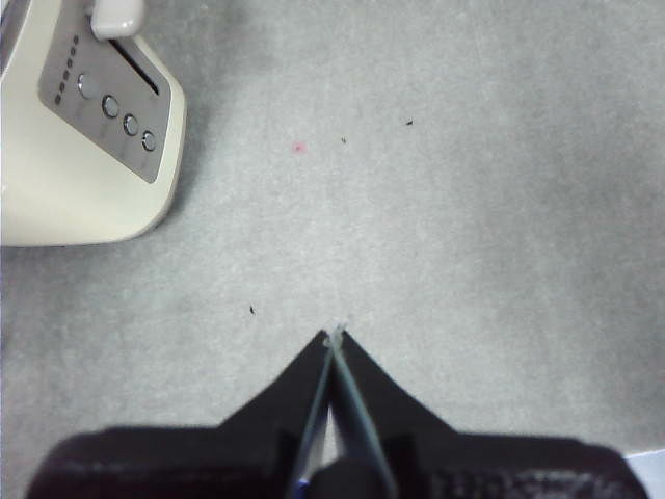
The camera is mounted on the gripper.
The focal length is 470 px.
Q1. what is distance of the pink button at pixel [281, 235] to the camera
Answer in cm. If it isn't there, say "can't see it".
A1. can't see it

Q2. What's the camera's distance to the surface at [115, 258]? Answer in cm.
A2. 37.6 cm

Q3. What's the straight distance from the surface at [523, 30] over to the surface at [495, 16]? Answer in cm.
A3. 2.6 cm

